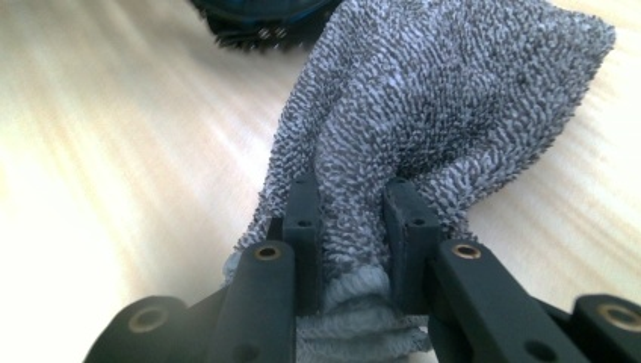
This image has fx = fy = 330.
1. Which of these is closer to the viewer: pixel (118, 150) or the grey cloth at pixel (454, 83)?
The grey cloth at pixel (454, 83).
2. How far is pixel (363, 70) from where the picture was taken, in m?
0.089 m.
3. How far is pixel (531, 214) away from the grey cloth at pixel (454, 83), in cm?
6.3 cm.
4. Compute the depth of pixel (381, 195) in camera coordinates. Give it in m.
0.086 m.
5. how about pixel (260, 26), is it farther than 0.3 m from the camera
No.
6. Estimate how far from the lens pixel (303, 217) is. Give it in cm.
7.3 cm.
